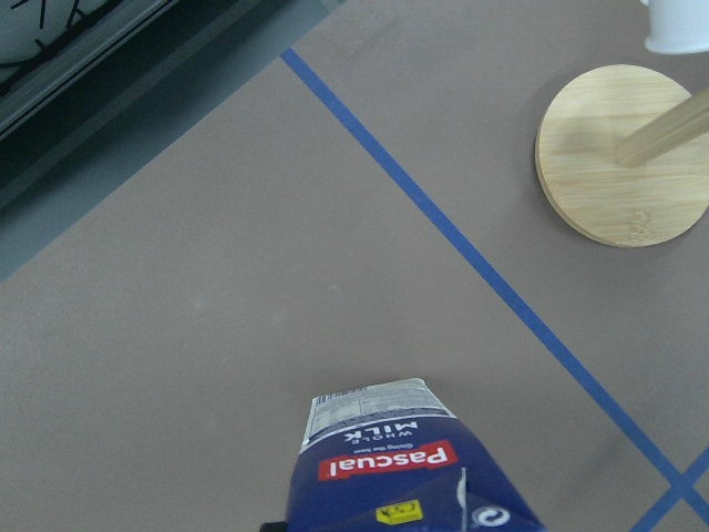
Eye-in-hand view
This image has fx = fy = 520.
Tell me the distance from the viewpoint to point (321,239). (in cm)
Its depth is about 33.8 cm.
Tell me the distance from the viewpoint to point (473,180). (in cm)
Its depth is about 34.9 cm.
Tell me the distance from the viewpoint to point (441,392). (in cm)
Its depth is about 33.4 cm.
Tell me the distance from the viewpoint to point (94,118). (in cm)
Its depth is about 109.2 cm.
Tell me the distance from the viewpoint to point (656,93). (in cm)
Its depth is about 35.4 cm.
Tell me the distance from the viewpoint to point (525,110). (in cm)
Its depth is about 35.6 cm.
